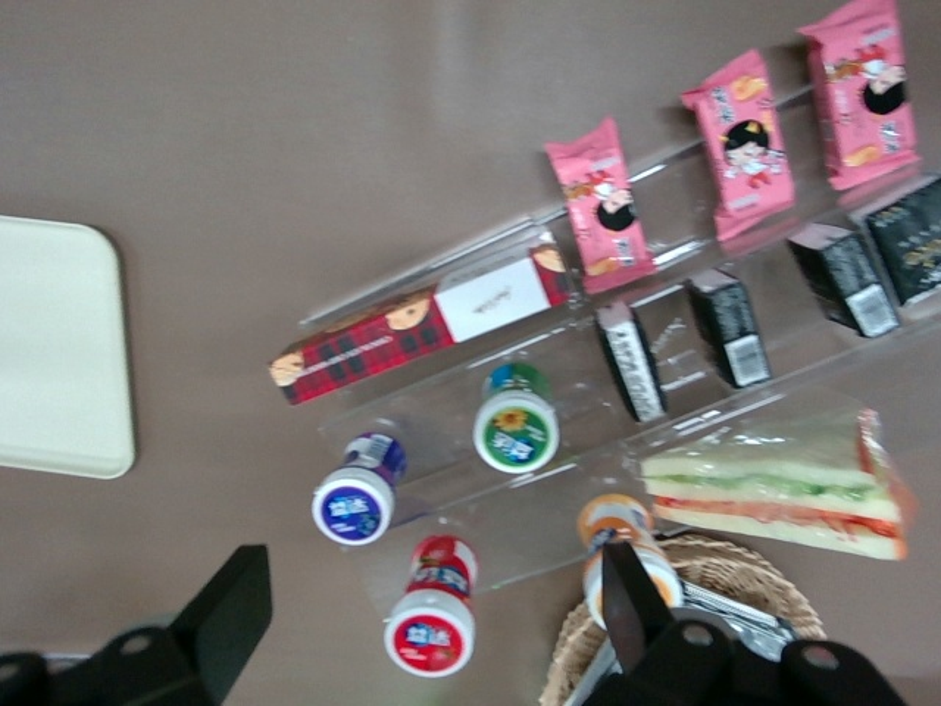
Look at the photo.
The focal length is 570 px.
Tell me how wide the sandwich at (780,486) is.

It's about 7.6 centimeters across.

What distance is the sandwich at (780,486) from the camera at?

Around 31.8 centimeters.

